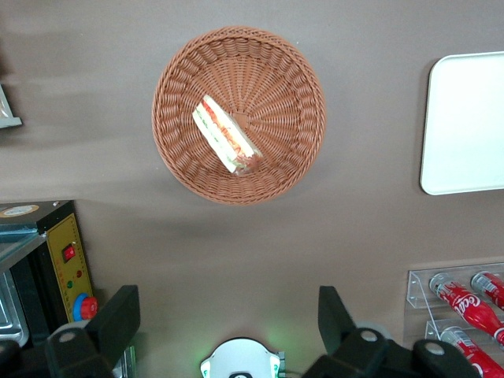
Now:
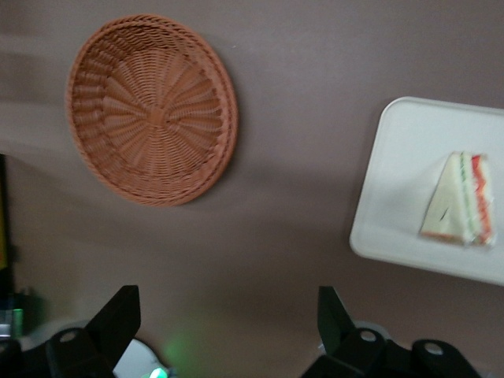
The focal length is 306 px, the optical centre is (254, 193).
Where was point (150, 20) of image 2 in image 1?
[231, 31]
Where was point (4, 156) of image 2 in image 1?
[73, 201]
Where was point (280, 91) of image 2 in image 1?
[344, 73]
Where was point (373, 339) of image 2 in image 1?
on the gripper
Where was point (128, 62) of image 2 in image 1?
[202, 76]
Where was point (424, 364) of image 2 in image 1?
on the gripper
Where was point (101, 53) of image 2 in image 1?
[181, 72]
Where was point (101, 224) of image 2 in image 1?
[192, 238]
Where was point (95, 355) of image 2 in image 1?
on the gripper
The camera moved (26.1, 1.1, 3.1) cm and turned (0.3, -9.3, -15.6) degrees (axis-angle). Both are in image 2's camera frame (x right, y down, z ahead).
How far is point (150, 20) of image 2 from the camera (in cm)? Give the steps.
In image 1: (231, 31)
Lens distortion: small
Corrected for the turn = (231, 31) rotated by (-0.3, 9.3, 15.6) degrees = (325, 38)
Disparity in x = 325 - 150 = 175 px
Pixels from centre = 325 - 254 = 71 px
Depth = (focal length * move right - pixels from centre * move ahead) / disparity = (306 * 26.1 - 71 * 3.1) / 175 = (7986.6 - 220.1) / 175 = 7766.5 / 175 = 44.4 cm
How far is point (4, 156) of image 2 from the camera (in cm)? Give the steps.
In image 1: (73, 201)
Lens distortion: small
Corrected for the turn = (73, 201) rotated by (-0.3, 9.3, 15.6) degrees = (138, 163)
Disparity in x = 138 - 4 = 134 px
Pixels from centre = 138 - 254 = -116 px
Depth = (focal length * move right - pixels from centre * move ahead) / disparity = (306 * 26.1 - (-116) * 3.1) / 134 = (7986.6 - (-359.6)) / 134 = 8346.2 / 134 = 62.3 cm
